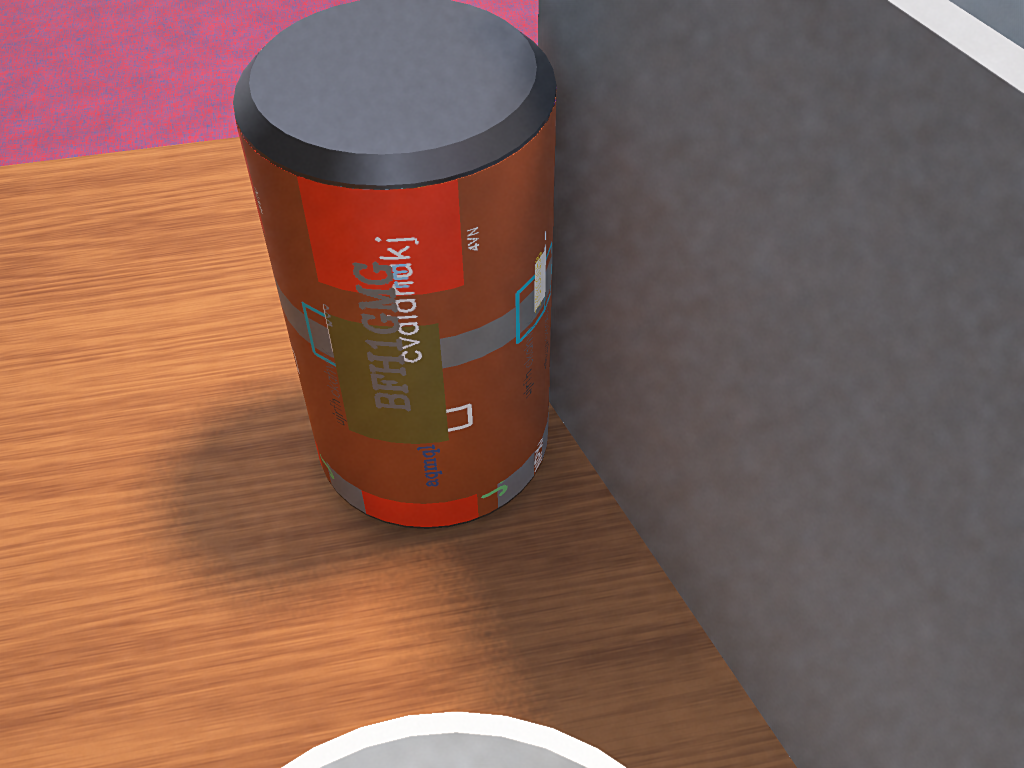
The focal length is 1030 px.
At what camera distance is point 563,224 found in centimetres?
25.3

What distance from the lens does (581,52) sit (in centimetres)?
21.3

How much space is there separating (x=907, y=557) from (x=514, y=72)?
0.387 ft

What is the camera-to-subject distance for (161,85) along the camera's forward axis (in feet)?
6.432

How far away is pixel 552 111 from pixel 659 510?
4.13 inches

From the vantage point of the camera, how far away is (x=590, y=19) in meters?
0.205

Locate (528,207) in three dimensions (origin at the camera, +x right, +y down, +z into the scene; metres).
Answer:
(0.003, -0.036, 0.213)

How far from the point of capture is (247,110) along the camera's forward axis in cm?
20.3

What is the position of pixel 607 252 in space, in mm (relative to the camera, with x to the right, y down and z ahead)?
(22, -30, 235)

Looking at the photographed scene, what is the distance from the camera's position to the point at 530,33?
6.791 ft

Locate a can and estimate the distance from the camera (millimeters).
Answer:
(411, 247), 202 millimeters

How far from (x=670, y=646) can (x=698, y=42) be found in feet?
0.489

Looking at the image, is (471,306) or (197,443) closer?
(471,306)

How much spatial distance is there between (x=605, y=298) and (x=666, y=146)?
57 mm

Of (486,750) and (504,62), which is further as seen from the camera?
(504,62)

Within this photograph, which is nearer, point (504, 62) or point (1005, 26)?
point (504, 62)

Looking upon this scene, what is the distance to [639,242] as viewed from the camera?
0.219m

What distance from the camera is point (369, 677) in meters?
0.253
